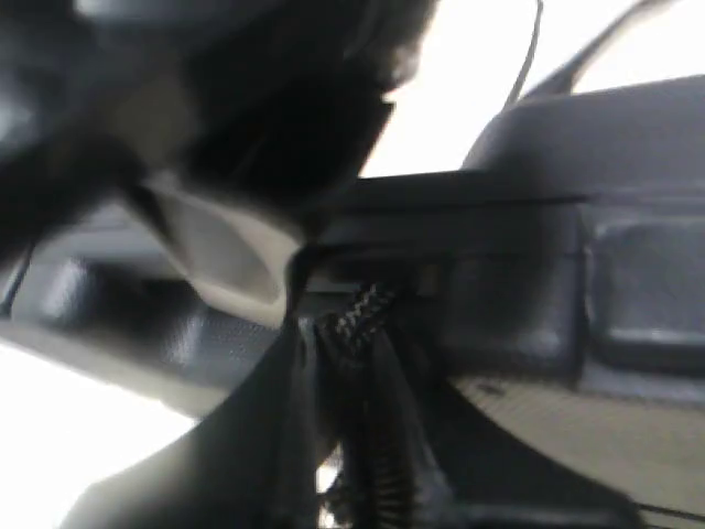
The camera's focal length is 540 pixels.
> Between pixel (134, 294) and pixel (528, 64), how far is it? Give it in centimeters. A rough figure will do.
33 centimeters
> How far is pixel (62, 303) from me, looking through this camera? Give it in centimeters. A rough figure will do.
16 centimeters
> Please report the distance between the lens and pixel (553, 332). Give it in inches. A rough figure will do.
4 inches
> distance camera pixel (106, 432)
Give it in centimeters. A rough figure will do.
47 centimeters
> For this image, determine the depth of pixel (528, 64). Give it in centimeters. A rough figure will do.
39 centimeters
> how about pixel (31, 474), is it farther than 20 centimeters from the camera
yes
